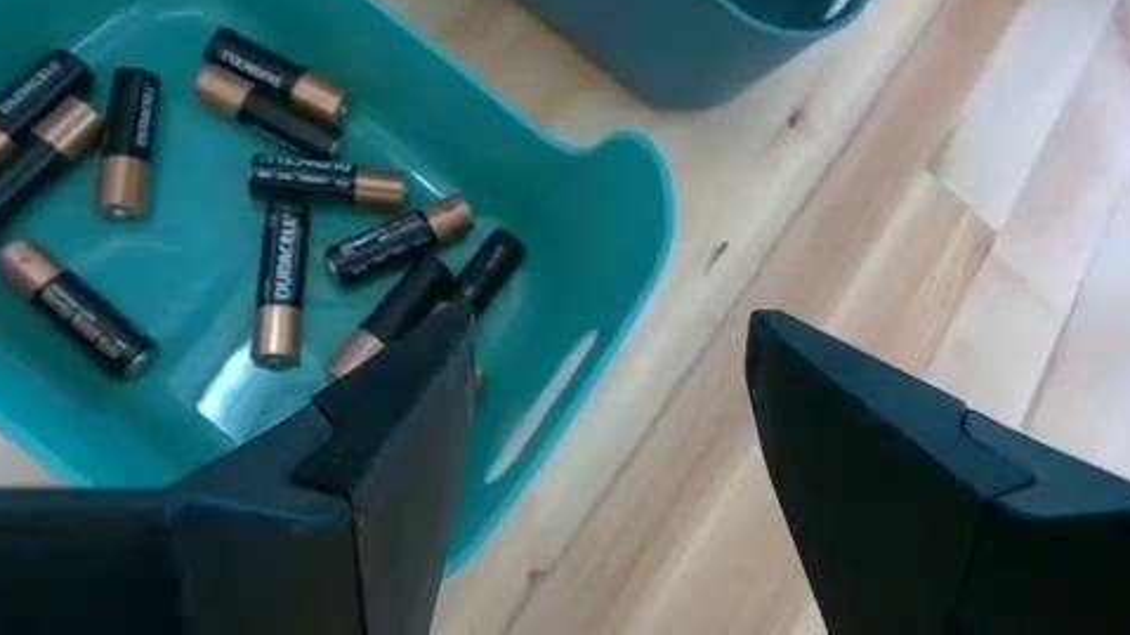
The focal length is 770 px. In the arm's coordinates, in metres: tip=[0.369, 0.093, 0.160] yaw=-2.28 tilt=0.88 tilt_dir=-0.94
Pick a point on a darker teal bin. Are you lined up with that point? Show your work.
Darker teal bin: at (685, 29)
Where the gripper would land, going straight down: (503, 458)
Error right in the picture ≈ 0.057 m
Error up in the picture ≈ 0.139 m
Picture right, in the arm's axes = (cos(yaw), sin(yaw)) = (cos(-2.28), sin(-2.28)) = (-0.651, -0.759)
Picture up, in the arm's axes = (-sin(yaw), cos(yaw)) = (0.759, -0.651)
Move = error right × picture right + error up × picture up = 0.057 × (-0.651, -0.759) + 0.139 × (0.759, -0.651) = (0.068, -0.134) m
Goal = tip + move = (0.369, 0.093) + (0.068, -0.134) = (0.437, -0.041) m
Length of the move = √(0.068² + (-0.134)²) = 0.150 m
Lined up (within 0.02 m)? 0.150 ≥ 0.02, so no
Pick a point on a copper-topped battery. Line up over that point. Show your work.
Copper-topped battery: at (317, 100)
Where the gripper would land, going straight down: (503, 458)
Error right in the picture ≈ -0.057 m
Error up in the picture ≈ 0.123 m
Picture right, in the arm's axes = (cos(yaw), sin(yaw)) = (cos(-2.28), sin(-2.28)) = (-0.651, -0.759)
Picture up, in the arm's axes = (-sin(yaw), cos(yaw)) = (0.759, -0.651)
Move = error right × picture right + error up × picture up = -0.057 × (-0.651, -0.759) + 0.123 × (0.759, -0.651) = (0.130, -0.037) m
Goal = tip + move = (0.369, 0.093) + (0.130, -0.037) = (0.499, 0.056) m
Length of the move = √(0.130² + (-0.037)²) = 0.135 m
Lined up before the move (within 0.02 m)? 0.135 ≥ 0.02, so no
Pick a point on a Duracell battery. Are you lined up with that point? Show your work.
Duracell battery: at (60, 79)
Where the gripper would land, going straight down: (503, 458)
Error right in the picture ≈ -0.134 m
Error up in the picture ≈ 0.116 m
Picture right, in the arm's axes = (cos(yaw), sin(yaw)) = (cos(-2.28), sin(-2.28)) = (-0.651, -0.759)
Picture up, in the arm's axes = (-sin(yaw), cos(yaw)) = (0.759, -0.651)
Move = error right × picture right + error up × picture up = -0.134 × (-0.651, -0.759) + 0.116 × (0.759, -0.651) = (0.175, 0.026) m
Goal = tip + move = (0.369, 0.093) + (0.175, 0.026) = (0.544, 0.119) m
Length of the move = √(0.175² + 0.026²) = 0.177 m
Lined up (within 0.02 m)? 0.177 ≥ 0.02, so no
